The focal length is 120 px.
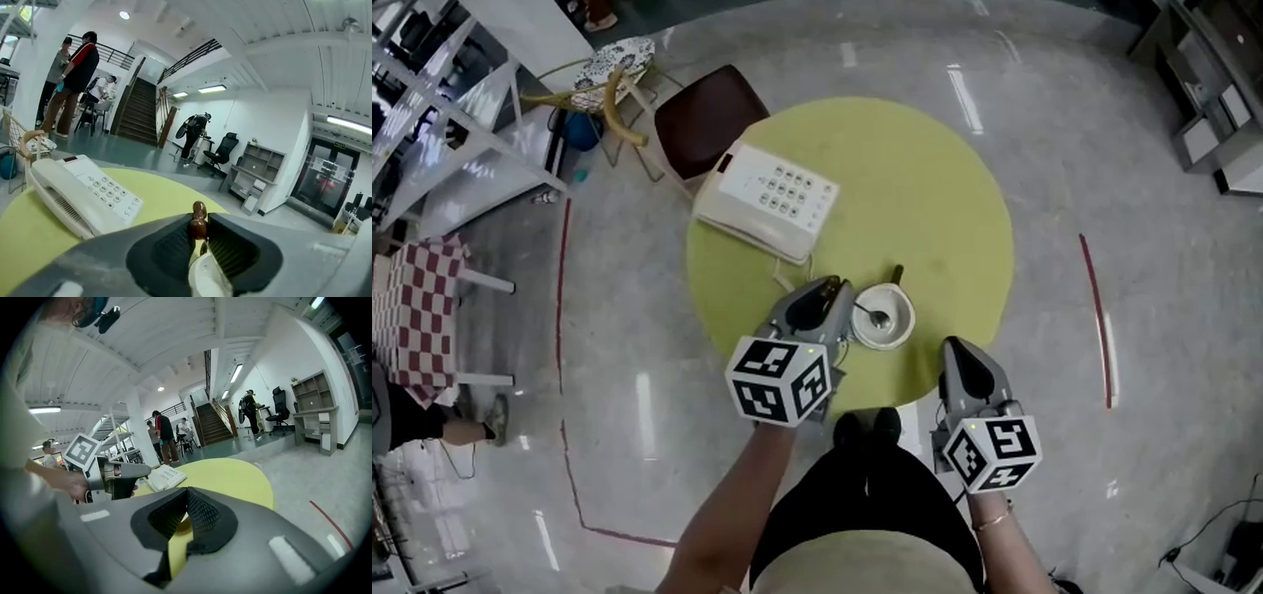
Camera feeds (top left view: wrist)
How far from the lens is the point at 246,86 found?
276.6cm

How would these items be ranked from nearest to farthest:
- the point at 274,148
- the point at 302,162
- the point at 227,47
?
1. the point at 227,47
2. the point at 274,148
3. the point at 302,162

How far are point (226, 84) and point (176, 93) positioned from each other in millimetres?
2291

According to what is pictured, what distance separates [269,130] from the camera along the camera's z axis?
212.7 centimetres

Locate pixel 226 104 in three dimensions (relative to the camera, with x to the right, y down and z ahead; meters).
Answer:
(1.145, -1.291, 3.202)

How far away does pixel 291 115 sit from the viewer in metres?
1.79

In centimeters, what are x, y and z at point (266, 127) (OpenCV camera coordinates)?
(168.1, -45.2, 218.7)

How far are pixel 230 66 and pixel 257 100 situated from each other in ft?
3.46

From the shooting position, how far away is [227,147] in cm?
262.7

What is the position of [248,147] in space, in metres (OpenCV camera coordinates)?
(1.358, -0.023, 2.386)

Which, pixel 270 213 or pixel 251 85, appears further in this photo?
pixel 251 85

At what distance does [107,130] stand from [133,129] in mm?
748

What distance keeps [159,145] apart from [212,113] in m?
1.84

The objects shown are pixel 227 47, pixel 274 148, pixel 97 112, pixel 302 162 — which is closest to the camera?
pixel 227 47

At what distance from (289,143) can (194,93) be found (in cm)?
392.7

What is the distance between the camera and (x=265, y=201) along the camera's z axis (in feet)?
6.08

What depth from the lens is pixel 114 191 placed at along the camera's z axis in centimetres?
23.5

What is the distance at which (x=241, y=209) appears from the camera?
6.158 feet

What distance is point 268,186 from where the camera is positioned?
1.79 m

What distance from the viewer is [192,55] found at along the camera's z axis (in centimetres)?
365.1

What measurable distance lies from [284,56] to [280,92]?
3.017 ft

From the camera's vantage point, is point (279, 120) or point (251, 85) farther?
point (251, 85)

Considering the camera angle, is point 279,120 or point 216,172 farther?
point 216,172
